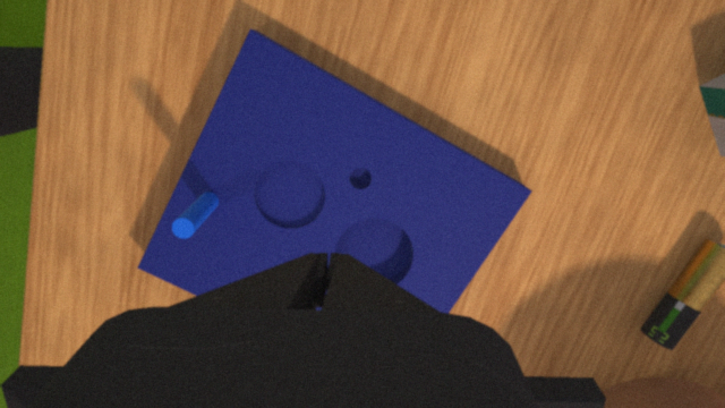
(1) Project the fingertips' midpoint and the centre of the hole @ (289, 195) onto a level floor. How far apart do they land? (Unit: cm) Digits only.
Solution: 3.5
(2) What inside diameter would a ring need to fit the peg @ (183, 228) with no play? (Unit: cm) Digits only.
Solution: 1.0
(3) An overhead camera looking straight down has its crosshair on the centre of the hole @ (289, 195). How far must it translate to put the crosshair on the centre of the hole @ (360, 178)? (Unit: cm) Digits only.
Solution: 4.1
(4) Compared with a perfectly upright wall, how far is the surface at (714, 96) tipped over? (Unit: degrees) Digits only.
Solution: 0
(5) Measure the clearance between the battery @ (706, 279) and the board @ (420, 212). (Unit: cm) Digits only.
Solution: 11.6
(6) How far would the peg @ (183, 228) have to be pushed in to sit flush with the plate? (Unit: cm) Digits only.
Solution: 4.5
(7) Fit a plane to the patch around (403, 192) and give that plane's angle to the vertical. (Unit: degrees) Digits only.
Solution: 90
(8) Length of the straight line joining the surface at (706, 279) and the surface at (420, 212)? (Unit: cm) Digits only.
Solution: 17.6
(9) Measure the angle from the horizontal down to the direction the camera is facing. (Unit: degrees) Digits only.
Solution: 73
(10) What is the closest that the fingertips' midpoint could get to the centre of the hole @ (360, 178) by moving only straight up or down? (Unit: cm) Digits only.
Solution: 1.5
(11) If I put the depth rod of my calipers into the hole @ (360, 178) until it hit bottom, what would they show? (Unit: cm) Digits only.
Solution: 0.6
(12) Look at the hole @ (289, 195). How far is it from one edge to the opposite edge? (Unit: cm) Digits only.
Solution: 3.9
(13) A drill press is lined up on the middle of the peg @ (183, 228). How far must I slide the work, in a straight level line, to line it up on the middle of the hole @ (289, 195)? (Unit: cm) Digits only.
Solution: 4.5
